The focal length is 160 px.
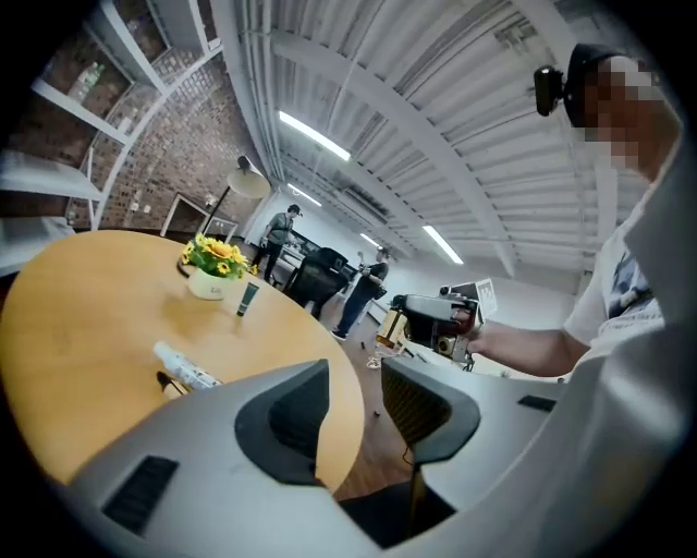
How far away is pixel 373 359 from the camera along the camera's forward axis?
2.627m

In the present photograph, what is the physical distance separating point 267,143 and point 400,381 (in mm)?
4585

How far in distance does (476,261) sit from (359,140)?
145.25 inches

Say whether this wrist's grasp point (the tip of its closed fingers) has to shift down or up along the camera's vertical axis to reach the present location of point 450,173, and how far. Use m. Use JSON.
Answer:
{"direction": "up", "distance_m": 1.300}

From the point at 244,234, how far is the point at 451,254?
627.8 centimetres

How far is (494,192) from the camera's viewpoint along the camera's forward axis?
1781 mm

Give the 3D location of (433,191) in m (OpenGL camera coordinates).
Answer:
(1.460, 1.491, -2.600)

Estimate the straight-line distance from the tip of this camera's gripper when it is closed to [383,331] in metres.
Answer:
0.125

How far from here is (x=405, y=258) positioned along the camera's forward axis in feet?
18.139

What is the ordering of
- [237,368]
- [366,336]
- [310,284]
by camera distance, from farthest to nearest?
[366,336] > [310,284] > [237,368]

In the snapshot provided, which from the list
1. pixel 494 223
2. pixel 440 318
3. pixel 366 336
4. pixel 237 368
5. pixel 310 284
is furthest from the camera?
pixel 366 336

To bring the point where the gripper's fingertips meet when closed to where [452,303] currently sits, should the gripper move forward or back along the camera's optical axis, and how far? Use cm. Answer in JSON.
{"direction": "forward", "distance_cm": 11.8}

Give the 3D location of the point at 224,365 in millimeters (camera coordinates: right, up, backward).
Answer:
(-265, -191, -264)

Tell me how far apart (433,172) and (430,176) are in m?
0.106

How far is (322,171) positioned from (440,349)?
4.666 metres

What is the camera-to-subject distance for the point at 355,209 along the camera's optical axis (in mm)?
4307

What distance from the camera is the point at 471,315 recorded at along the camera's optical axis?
0.224 m

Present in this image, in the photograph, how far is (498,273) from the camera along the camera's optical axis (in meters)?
2.903

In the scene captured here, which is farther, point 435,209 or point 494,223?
point 435,209

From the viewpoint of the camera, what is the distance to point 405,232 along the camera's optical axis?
473.0cm

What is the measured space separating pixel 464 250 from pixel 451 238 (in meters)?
0.709

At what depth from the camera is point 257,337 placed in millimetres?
423

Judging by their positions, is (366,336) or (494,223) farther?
(366,336)

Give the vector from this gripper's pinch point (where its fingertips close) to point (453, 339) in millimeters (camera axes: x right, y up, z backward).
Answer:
(156, -53, -123)

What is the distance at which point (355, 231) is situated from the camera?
551.3 cm

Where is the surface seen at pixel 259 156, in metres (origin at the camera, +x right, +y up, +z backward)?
(-2.386, 3.025, -3.351)

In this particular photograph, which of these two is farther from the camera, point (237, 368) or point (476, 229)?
point (476, 229)
